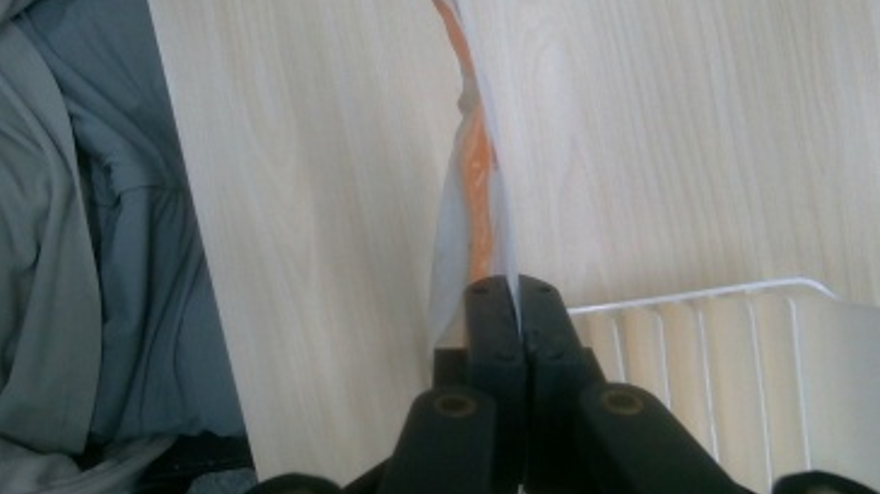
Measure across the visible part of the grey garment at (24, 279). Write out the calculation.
Real span ≈ 30.7 cm
Edge pixels: (24, 37), (24, 444)
Span in pixels = 444 − 37 = 407 px
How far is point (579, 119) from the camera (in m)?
0.36
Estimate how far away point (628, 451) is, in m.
0.06
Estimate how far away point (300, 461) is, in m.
0.36
